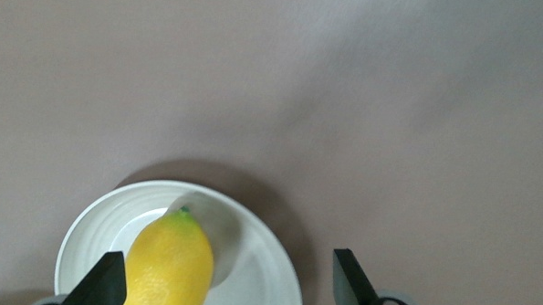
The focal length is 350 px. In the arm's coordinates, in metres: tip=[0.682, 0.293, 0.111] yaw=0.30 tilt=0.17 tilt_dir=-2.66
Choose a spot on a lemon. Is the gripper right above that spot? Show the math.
Lemon: at (171, 276)
Where the gripper would land: (262, 181)
Offset right in the picture: about -0.050 m
Offset up in the picture: about -0.043 m
Picture right, in the arm's axes = (cos(yaw), sin(yaw)) = (cos(0.30), sin(0.30)) = (0.955, 0.296)
Picture up, in the arm's axes = (-sin(yaw), cos(yaw)) = (-0.296, 0.955)
Move = offset right * picture right + offset up * picture up = -0.050 * (0.955, 0.296) + (-0.043) * (-0.296, 0.955) = (-0.035, -0.056) m
New position = tip + move = (0.682, 0.293) + (-0.035, -0.056) = (0.647, 0.237) m
Distance to move = sqrt((-0.035)^2 + (-0.056)^2) = 0.066 m
Lined up (within 0.02 m)? 0.066 >= 0.02, so no
